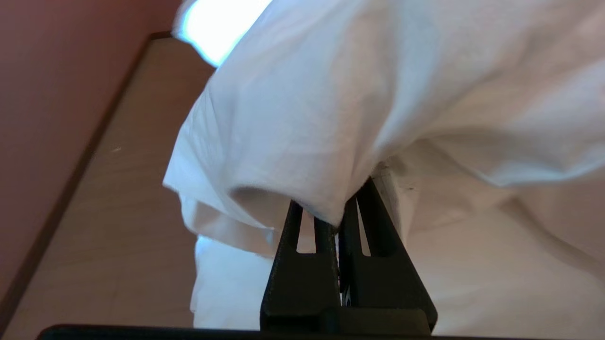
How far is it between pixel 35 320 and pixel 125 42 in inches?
57.98

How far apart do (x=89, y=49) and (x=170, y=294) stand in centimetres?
118.3

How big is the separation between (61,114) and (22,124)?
0.19 metres

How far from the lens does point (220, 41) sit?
43.3 centimetres

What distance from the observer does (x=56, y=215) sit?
0.99m

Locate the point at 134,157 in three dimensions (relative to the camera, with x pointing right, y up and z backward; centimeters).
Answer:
(-64.5, 6.8, -118.6)

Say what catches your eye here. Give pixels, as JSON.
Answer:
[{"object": "duvet", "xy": [331, 104]}]

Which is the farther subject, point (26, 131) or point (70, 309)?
point (26, 131)

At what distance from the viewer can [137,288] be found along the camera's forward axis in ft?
2.65

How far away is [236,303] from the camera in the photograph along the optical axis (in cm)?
24.4

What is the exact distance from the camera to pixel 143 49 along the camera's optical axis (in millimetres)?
1840

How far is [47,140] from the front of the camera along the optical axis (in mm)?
1025

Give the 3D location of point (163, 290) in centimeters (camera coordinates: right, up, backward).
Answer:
(-36.4, -30.2, -80.4)

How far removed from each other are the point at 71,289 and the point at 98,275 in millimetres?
66

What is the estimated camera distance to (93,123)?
1.30m

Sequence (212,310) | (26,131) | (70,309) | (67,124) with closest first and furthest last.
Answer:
(212,310)
(70,309)
(26,131)
(67,124)

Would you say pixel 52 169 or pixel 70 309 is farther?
pixel 52 169

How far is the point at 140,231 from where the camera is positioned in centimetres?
94.2
